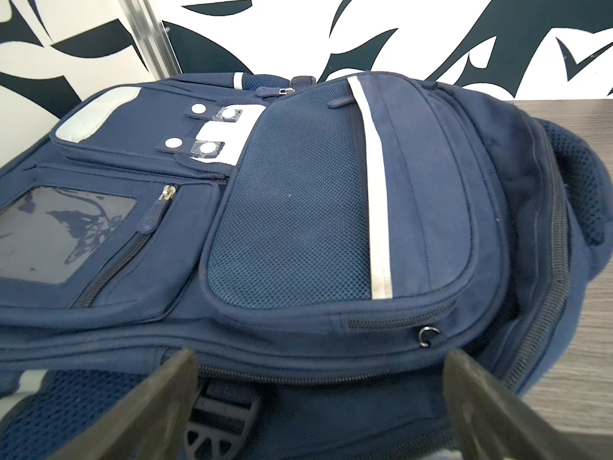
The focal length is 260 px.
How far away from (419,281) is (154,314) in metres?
0.14

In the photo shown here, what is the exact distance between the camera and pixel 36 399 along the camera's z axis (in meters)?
0.13

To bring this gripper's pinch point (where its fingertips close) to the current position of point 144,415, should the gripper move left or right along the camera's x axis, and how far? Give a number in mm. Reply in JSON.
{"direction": "left", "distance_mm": 46}

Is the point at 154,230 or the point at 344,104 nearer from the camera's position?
the point at 154,230

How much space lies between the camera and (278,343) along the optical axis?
12.5 cm

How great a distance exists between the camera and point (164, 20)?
0.39m

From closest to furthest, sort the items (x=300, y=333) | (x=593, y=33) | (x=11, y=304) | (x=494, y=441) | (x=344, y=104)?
(x=494, y=441) < (x=300, y=333) < (x=11, y=304) < (x=344, y=104) < (x=593, y=33)

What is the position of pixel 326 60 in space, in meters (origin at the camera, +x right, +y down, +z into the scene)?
(0.032, -0.250, 0.396)

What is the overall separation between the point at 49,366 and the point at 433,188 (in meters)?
0.22

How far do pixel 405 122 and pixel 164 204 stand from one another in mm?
195

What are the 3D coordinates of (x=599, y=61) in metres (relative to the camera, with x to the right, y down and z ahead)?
(0.412, -0.222, 0.340)

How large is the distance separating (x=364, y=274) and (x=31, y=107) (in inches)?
14.43

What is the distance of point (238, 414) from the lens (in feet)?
0.40

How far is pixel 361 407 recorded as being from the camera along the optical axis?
0.12m

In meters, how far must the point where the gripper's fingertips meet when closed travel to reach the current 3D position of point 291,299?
0.04

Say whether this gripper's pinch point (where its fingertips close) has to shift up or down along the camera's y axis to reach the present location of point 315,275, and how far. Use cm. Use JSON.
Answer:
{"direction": "up", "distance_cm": 2.6}

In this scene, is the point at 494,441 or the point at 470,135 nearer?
the point at 494,441

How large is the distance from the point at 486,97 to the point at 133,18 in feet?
1.55

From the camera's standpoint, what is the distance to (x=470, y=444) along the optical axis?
8.0 cm

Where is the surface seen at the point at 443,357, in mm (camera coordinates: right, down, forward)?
(63, 54, 118)

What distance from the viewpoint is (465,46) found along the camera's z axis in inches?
14.01

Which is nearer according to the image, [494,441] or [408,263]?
[494,441]

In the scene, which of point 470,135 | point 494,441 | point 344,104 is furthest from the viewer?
point 344,104

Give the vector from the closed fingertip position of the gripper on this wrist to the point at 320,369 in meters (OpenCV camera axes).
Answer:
(0.004, 0.012, 0.024)

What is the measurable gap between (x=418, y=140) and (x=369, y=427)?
0.537 feet

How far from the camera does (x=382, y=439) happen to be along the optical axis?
0.368ft

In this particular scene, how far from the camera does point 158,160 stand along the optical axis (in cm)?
23.4
